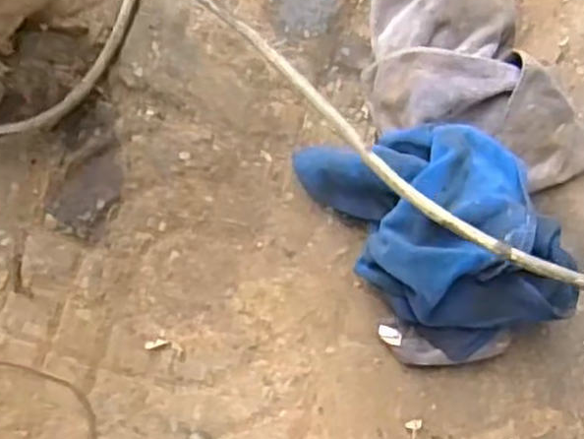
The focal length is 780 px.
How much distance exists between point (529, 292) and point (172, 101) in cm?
32.7

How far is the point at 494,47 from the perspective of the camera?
62.7cm

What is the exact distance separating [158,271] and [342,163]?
17.1cm

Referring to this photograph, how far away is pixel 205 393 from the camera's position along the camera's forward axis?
631 millimetres

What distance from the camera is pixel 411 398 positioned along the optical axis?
2.035ft

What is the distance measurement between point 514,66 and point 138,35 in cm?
30.6

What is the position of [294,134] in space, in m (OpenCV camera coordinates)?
(0.004, -0.070, 0.660)

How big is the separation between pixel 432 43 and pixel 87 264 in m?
0.323

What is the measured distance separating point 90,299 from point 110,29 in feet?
0.719

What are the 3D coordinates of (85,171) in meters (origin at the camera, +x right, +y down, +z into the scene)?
(-0.161, -0.037, 0.660)

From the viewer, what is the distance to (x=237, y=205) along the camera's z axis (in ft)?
2.137

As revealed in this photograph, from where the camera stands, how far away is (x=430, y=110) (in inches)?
23.73

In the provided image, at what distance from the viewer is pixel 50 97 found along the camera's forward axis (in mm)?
669

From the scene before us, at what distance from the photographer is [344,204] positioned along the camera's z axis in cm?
62.1

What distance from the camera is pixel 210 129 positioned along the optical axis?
664mm

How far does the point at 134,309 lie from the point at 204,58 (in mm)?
212

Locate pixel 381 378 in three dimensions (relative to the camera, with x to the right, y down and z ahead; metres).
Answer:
(0.074, 0.130, 0.627)

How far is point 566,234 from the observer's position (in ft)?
2.030
